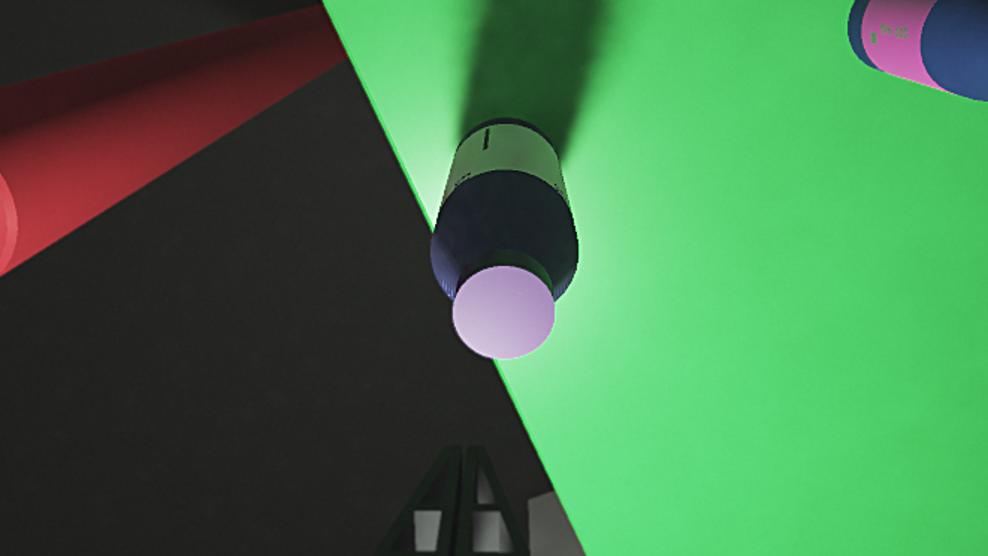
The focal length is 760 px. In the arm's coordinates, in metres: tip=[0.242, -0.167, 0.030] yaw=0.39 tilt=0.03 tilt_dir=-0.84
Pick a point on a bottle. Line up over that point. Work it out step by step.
Bottle: pixel (504, 238)
Spot straight below the gripper: (477, 318)
Gap right in the image ≈ 0.008 m
Gap up in the image ≈ 0.016 m
Image right, in the arm's axes = (cos(yaw), sin(yaw)) = (cos(0.39), sin(0.39)) = (0.925, 0.380)
Image up, in the arm's axes = (-sin(yaw), cos(yaw)) = (-0.380, 0.925)
Move = gap right × image right + gap up × image up = 0.008 × (0.925, 0.380) + 0.016 × (-0.380, 0.925) = (0.001, 0.018) m
Target = tip + move = (0.242, -0.167) + (0.001, 0.018) = (0.243, -0.149) m
Length of the move = √(0.001² + 0.018²) = 0.018 m
Lined up to begin with (within 0.02 m)? 0.018 < 0.02, so yes
